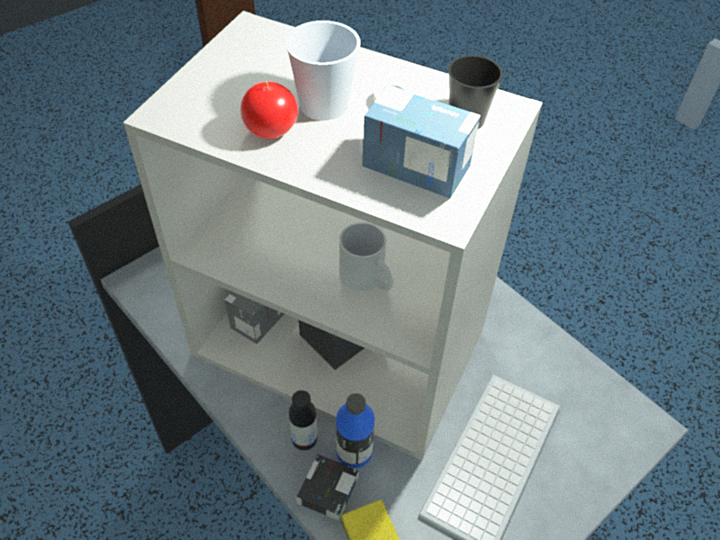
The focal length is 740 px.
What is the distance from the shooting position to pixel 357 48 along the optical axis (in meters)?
0.904

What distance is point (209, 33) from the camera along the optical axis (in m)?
2.556

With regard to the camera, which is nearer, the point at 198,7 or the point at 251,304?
the point at 251,304

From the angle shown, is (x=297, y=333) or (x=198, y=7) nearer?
(x=297, y=333)

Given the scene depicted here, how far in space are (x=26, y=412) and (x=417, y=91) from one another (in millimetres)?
1718

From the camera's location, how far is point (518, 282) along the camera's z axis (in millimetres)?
2532

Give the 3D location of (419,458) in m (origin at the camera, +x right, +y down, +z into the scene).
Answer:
(0.102, 0.320, 1.259)

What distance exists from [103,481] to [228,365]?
37.14 inches

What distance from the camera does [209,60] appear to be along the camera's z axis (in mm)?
1042

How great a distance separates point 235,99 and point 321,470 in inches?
24.05

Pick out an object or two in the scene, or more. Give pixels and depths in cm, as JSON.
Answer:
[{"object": "box", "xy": [328, 487], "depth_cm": 120.1}, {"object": "keyboard", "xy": [490, 463], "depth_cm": 124.6}, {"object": "cup", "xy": [323, 79], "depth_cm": 90.3}, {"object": "bottle", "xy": [302, 421], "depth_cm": 118.9}]

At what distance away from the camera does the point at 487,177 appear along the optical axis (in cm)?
90.5

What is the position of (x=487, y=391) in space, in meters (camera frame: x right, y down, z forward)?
(0.228, 0.219, 1.331)

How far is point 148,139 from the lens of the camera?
957 mm

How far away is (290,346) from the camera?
1382 millimetres

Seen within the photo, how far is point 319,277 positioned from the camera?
114.4 cm

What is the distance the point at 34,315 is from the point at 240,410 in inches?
54.48

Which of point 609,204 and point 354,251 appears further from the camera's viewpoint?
point 609,204
